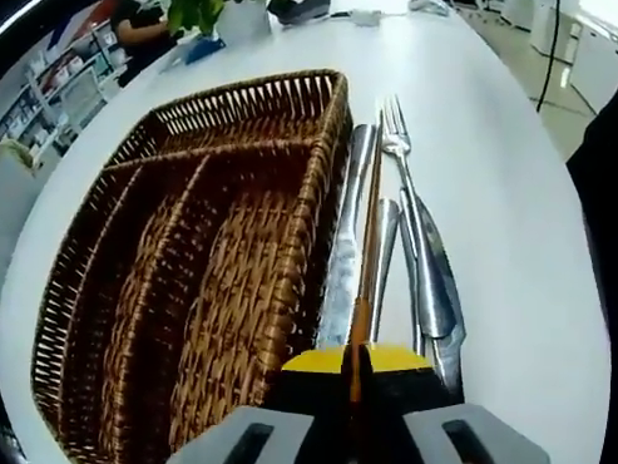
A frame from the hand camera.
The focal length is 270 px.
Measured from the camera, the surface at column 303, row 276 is 4.7 inches away.
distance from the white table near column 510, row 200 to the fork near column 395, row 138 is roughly 4.1 inches
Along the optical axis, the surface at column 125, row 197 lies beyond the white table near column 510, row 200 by 1.4 inches.
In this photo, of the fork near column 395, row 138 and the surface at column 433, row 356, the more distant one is the fork near column 395, row 138.
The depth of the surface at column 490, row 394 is 3.7 inches.
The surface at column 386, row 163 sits 7.4 inches from the camera.
